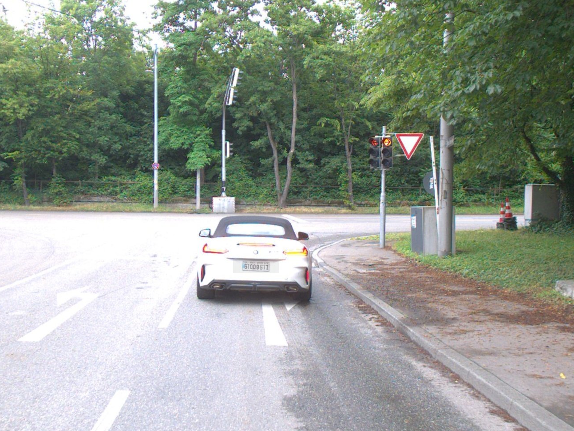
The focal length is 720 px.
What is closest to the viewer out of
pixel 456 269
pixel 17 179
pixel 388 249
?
pixel 456 269

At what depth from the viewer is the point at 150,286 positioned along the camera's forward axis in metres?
12.8

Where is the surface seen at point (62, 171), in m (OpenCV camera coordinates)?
(-15.15, -2.82, 48.07)

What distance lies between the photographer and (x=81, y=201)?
46.2 metres

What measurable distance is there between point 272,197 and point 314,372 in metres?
40.9

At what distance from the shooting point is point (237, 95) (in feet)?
152

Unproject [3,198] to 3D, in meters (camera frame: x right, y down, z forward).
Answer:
(-18.24, -1.03, 45.63)

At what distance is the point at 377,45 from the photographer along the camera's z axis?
16.2m

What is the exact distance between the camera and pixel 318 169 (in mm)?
47981

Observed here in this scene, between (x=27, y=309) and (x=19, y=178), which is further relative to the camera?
(x=19, y=178)

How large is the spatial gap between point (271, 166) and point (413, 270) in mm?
31966

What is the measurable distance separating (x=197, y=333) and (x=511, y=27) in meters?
5.99

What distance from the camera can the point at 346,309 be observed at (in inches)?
416

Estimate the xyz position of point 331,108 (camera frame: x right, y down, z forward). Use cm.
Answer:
(297, -683, 4800)

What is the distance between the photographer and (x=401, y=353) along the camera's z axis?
24.7ft

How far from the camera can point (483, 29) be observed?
1055cm

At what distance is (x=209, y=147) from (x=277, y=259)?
1424 inches

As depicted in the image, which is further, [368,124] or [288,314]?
[368,124]

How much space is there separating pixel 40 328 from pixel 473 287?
7244mm

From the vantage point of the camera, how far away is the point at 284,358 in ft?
23.4

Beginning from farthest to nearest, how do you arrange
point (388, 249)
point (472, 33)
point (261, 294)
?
point (388, 249) → point (261, 294) → point (472, 33)

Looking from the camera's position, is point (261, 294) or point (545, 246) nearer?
point (261, 294)

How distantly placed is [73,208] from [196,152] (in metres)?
8.41
